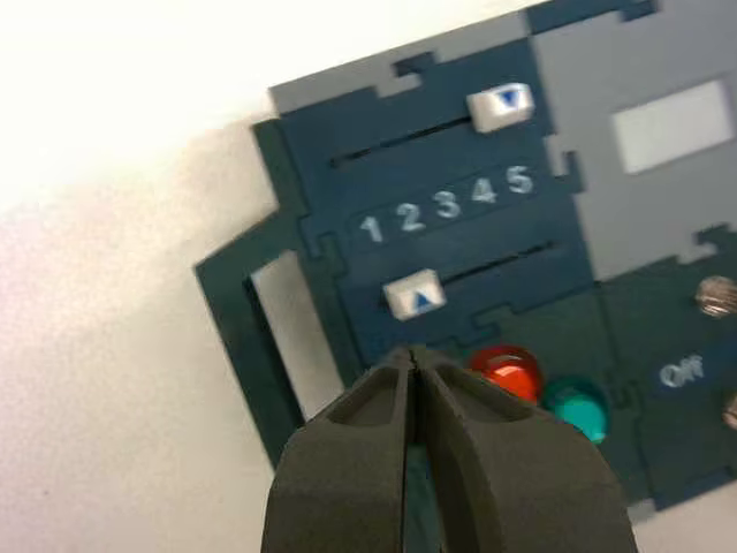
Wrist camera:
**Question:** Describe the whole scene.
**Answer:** A dark blue, green and grey panel made of interlocking pieces lies tilted on a pale surface. It has two white sliders, a row of numbers, a red button and a green button. Dark gripper fingers reach in from the bottom edge, and the image is a little blurry.

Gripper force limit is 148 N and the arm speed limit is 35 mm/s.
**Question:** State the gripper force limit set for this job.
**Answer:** The gripper force limit is 148 N.

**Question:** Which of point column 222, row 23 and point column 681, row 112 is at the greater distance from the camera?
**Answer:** Point column 222, row 23 sits farther back.

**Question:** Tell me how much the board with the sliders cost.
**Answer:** I can't tell what the board cost from a photo.

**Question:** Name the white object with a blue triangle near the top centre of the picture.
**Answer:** A slider knob

